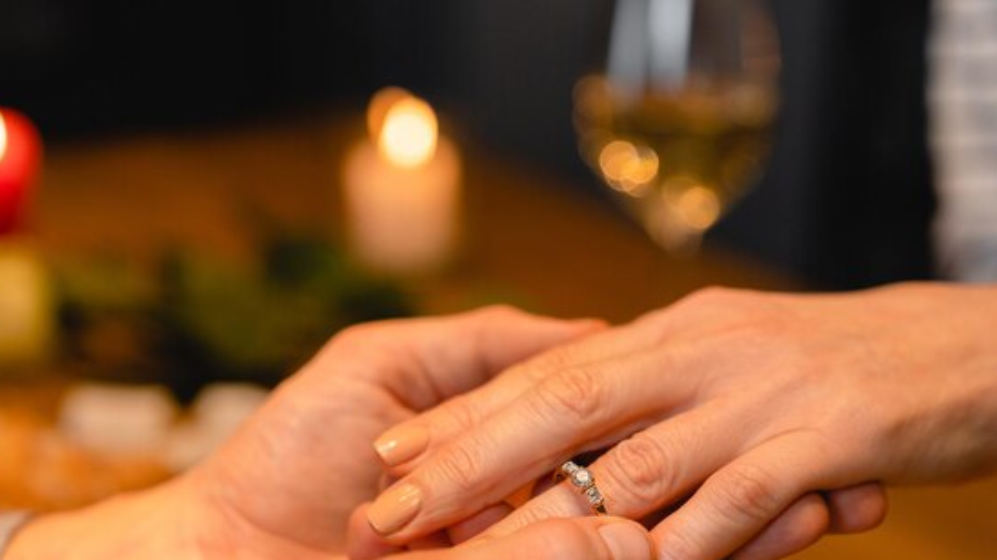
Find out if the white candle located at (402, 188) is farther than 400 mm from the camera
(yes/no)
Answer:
Yes.
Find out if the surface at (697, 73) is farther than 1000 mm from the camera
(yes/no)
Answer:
No.
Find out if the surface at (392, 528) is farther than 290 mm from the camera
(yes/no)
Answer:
Yes.
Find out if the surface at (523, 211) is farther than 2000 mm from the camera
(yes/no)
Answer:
No.
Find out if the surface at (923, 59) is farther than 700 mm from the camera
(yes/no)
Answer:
Yes.
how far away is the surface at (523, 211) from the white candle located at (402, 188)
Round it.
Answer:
0.09 m.
